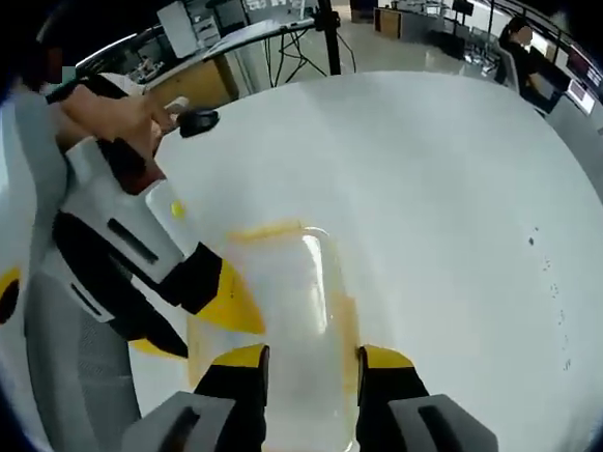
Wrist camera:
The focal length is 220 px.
What depth does the camera see the point at 274,307 at?
Options: 7.7 cm | 32.6 cm | 20.2 cm | 12.5 cm
Answer: 20.2 cm
So how far away from us is the container located at 293,307 in this picture?
Options: 7.5 cm | 32.2 cm | 19.8 cm | 12.2 cm
Answer: 19.8 cm
Let me know the depth of the point at 177,170.
Options: 34.9 cm | 76.5 cm
Answer: 34.9 cm
Estimate the distance between the camera and the point at 179,86.
Options: 314.3 cm | 197.4 cm | 77.9 cm | 124.0 cm
Answer: 124.0 cm
